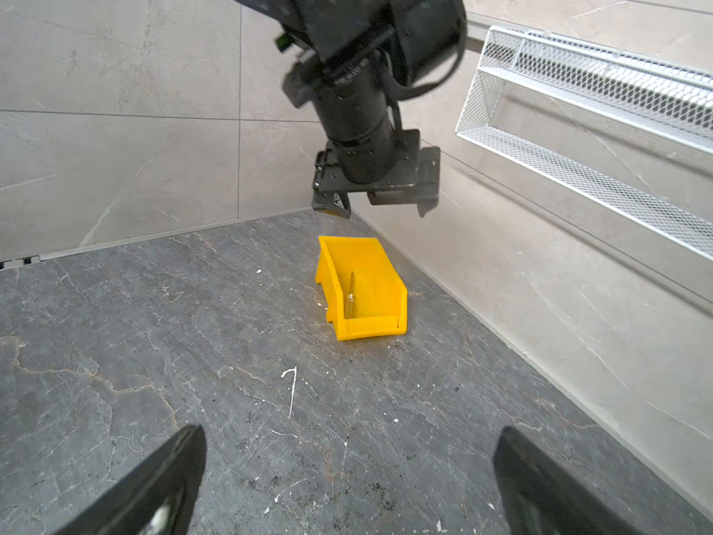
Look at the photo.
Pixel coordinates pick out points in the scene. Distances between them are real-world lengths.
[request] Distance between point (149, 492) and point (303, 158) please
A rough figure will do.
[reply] 73 cm.
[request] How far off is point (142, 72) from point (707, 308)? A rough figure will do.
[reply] 86 cm.
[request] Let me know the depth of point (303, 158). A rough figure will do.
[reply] 73 cm.
